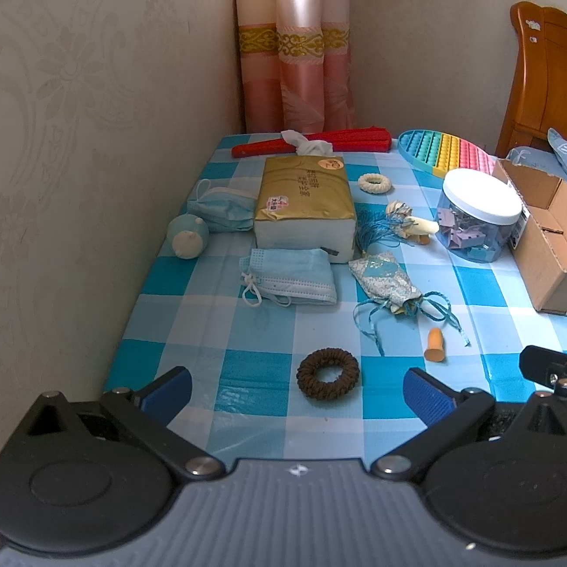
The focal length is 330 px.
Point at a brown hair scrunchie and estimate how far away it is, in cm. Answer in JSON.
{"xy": [328, 374], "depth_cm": 25.2}
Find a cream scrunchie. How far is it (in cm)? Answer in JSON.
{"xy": [375, 182], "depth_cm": 43.9}
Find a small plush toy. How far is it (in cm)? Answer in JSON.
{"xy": [187, 238], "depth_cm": 31.4}
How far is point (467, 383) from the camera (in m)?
0.240
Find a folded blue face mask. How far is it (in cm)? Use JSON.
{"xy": [291, 276], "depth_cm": 28.7}
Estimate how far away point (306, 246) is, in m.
0.315
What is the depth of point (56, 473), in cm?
4.7
